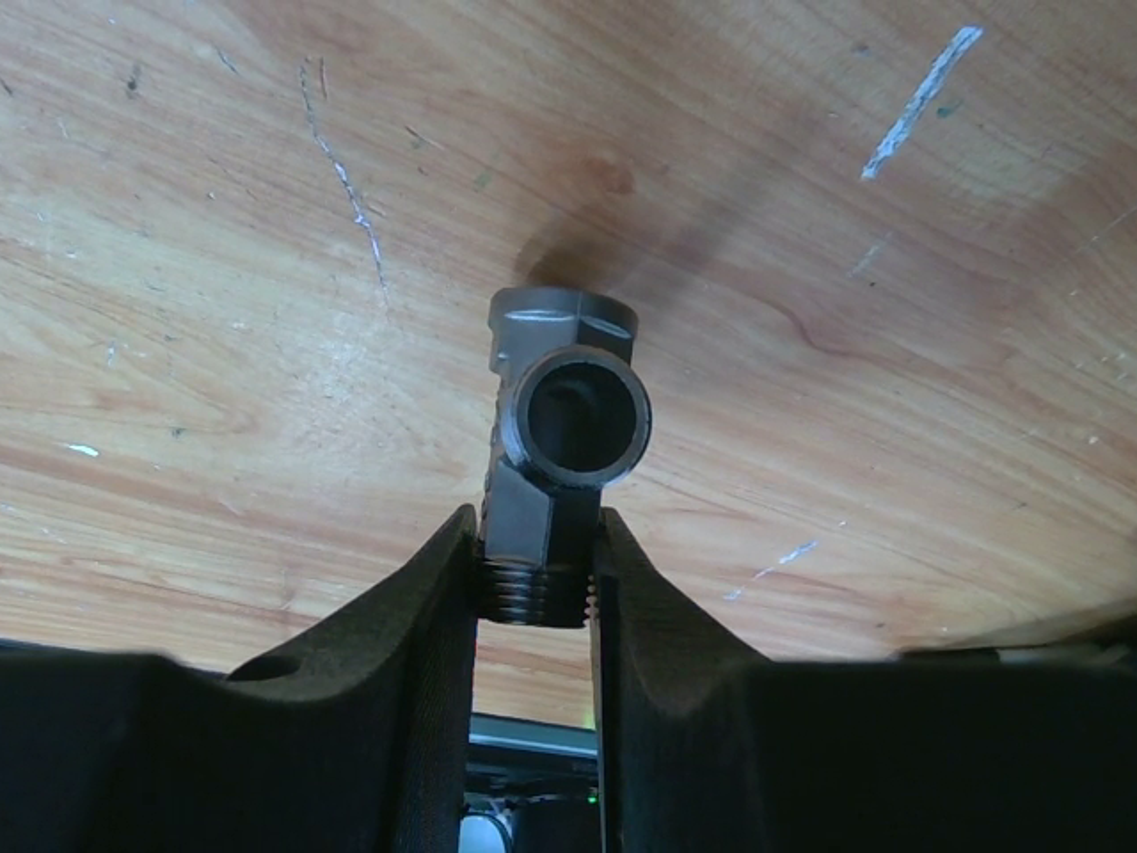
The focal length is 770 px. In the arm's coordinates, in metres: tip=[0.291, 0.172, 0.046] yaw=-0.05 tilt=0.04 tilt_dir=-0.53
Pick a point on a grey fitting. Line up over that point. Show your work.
Grey fitting: pixel (574, 404)
Spot straight below the gripper: (539, 401)
Error right in the picture ≈ 0.007 m
Error up in the picture ≈ 0.038 m
Picture right, in the arm's axes = (cos(yaw), sin(yaw)) = (cos(-0.05), sin(-0.05)) = (0.999, -0.050)
Picture up, in the arm's axes = (-sin(yaw), cos(yaw)) = (0.050, 0.999)
Move = error right · picture right + error up · picture up = 0.007 · (0.999, -0.050) + 0.038 · (0.050, 0.999) = (0.009, 0.038) m
Target = tip + move = (0.291, 0.172) + (0.009, 0.038) = (0.300, 0.210) m
Length of the move = √(0.009² + 0.038²) = 0.039 m
Already lined up (within 0.02 m)? 0.039 ≥ 0.02, so no
